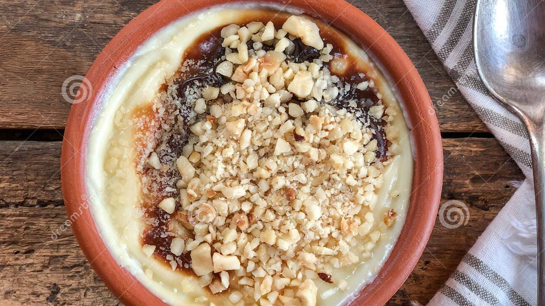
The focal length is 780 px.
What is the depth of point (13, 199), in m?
0.279
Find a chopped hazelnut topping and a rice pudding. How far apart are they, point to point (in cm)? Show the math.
Chopped hazelnut topping: pixel (277, 173), depth: about 24.3 cm
Rice pudding: pixel (250, 167), depth: about 24.1 cm
Difference across the image: about 0.9 cm
Depth difference = 24.3 - 24.1 = 0.2 cm
Distance = sqrt(difference across the image^2 + depth difference^2) = sqrt(0.9^2 + 0.2^2) = 0.9 cm
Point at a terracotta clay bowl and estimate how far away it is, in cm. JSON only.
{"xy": [418, 135], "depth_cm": 24.5}
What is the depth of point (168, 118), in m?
0.246
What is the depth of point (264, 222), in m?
0.242
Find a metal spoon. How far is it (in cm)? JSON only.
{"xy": [533, 75], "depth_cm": 27.2}
